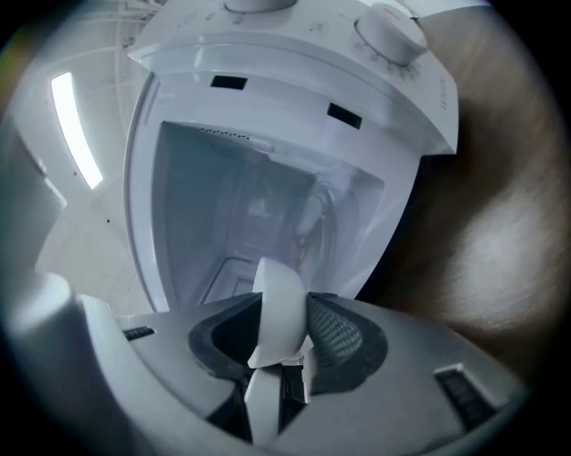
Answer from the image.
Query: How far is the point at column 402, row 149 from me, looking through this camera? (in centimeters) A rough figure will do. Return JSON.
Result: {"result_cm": 7}
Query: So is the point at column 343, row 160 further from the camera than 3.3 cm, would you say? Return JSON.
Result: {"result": true}
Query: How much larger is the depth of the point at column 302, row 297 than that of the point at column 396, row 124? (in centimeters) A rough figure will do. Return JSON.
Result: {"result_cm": 4}
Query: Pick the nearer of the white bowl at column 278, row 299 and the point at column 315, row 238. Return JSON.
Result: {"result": "white bowl at column 278, row 299"}
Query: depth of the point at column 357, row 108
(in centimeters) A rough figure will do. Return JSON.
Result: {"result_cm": 6}
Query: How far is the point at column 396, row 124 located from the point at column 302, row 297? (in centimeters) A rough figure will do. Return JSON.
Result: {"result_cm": 14}
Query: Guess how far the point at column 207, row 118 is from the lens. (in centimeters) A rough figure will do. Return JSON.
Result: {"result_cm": 6}
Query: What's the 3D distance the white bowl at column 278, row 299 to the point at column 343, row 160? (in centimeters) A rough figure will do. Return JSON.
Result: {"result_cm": 11}
